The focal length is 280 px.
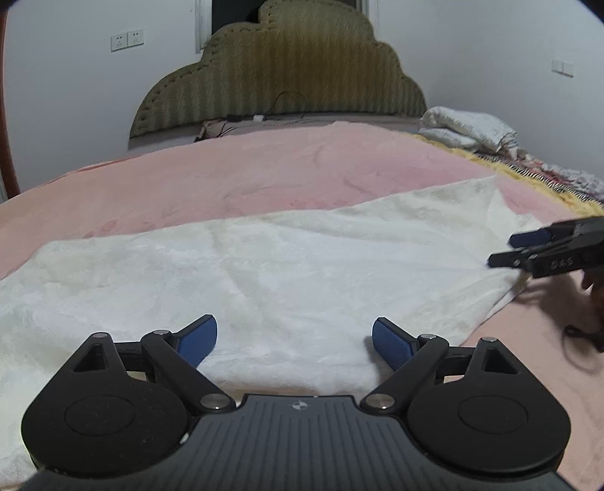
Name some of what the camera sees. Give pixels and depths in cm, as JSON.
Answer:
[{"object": "olive padded headboard", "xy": [286, 76], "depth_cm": 133.5}, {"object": "pink bed cover", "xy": [264, 177], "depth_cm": 42.4}, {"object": "cream-white pants", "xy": [286, 272], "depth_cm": 20.4}]

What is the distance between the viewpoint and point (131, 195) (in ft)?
1.229

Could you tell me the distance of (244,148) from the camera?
57.8cm

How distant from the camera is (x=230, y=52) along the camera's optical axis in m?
1.133

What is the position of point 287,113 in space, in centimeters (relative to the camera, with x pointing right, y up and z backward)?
(-6.2, 79.5, -145.5)

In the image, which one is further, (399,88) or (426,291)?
(399,88)

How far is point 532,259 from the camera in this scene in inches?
7.07

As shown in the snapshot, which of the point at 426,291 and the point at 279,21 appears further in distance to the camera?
the point at 279,21

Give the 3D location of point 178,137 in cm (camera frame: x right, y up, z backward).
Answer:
(-61.6, 60.0, -126.2)

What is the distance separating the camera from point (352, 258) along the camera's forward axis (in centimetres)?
22.3

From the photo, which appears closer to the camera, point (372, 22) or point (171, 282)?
point (171, 282)

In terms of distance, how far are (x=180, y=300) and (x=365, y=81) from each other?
188.5cm

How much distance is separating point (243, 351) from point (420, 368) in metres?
0.099

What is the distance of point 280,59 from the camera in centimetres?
126.7

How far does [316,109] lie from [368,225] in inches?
59.48

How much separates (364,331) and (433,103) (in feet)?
7.943

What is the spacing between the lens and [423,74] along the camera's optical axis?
5.706 ft

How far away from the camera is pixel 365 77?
5.072 ft
